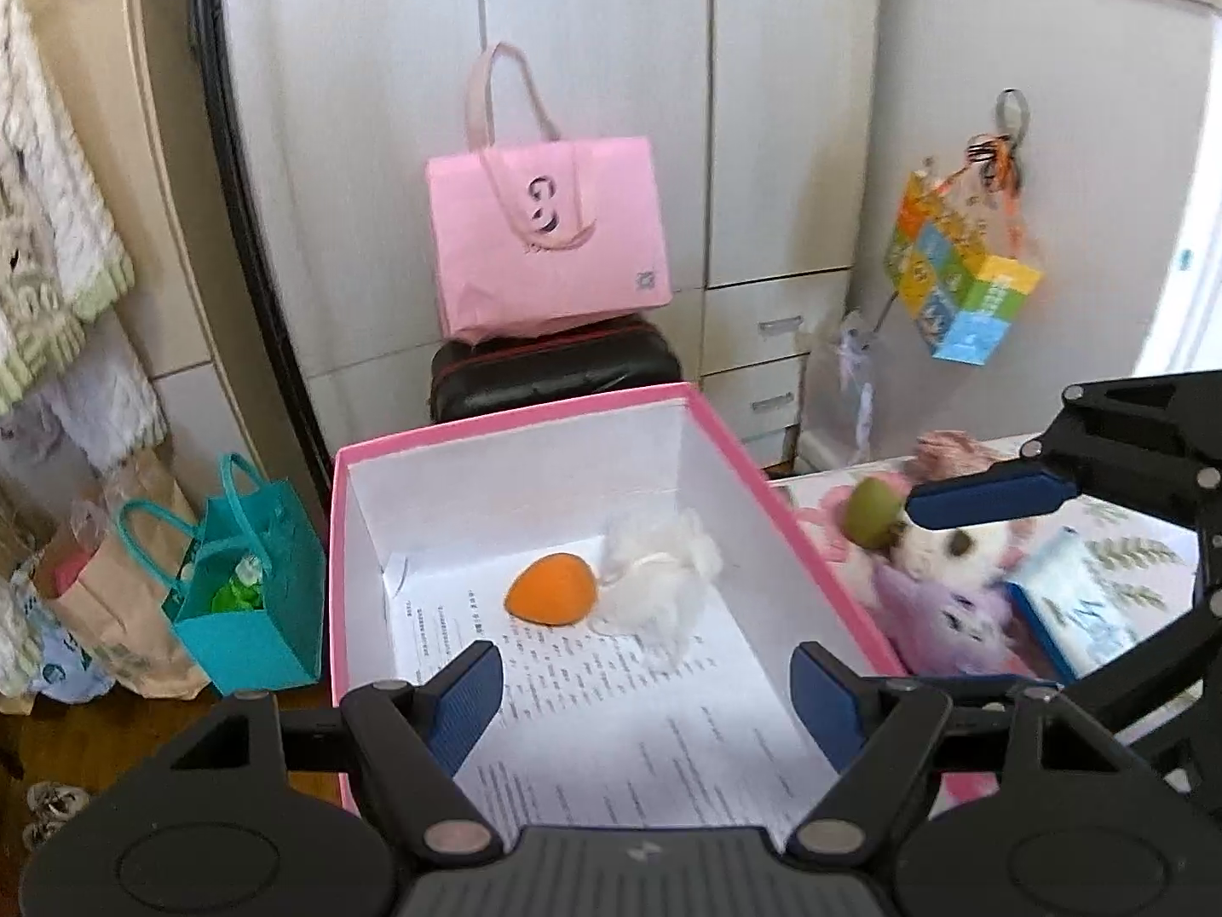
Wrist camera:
Which way the sponge moves to reach the box at pixel 828,593, left or right in the image: right.
If the plush toys were picked up and set down at the sponge, it would have traveled across the image to the left.
